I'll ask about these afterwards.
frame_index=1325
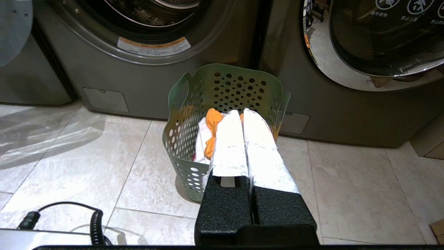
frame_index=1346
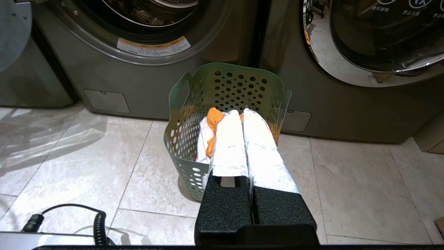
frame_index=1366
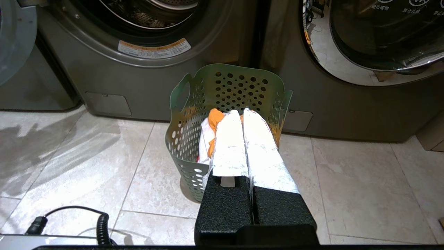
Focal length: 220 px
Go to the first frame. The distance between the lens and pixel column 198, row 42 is 69.5 cm.
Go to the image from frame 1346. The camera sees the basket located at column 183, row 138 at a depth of 66.7 cm.
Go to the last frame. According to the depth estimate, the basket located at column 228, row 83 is 77.1 cm from the camera.
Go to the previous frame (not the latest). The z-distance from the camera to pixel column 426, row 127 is 91.4 cm.
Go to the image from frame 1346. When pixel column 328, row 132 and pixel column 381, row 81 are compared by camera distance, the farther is pixel column 328, row 132.
